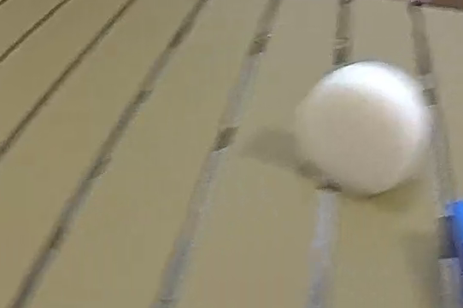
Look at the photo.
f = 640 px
What would you say the width of the white foam disc at (364, 138) is? In cm, please.
Answer: 7.0 cm.
